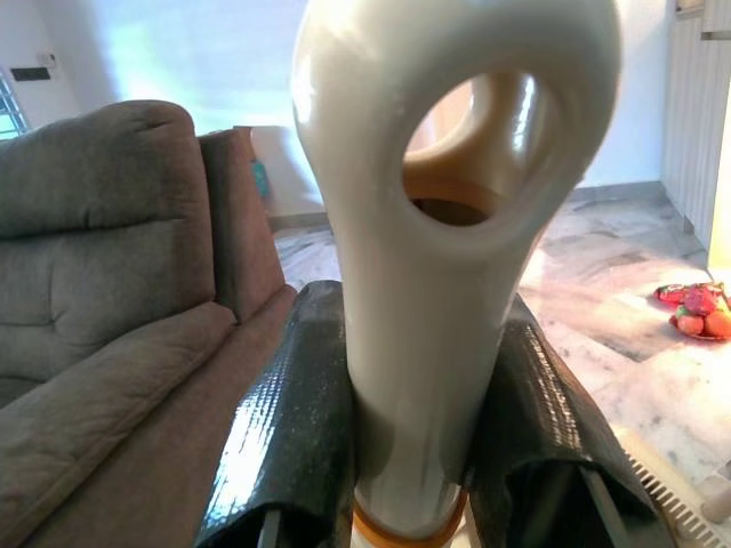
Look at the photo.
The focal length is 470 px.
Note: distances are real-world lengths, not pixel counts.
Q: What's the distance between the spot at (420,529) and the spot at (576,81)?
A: 7.4 cm
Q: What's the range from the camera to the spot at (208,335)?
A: 82.4 cm
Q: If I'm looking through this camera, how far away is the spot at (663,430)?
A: 101.2 cm
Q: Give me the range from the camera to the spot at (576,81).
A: 5.6 cm
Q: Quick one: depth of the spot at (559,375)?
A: 6.6 cm
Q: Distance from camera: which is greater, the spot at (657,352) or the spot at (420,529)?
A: the spot at (657,352)
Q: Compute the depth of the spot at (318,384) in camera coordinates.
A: 6.3 cm
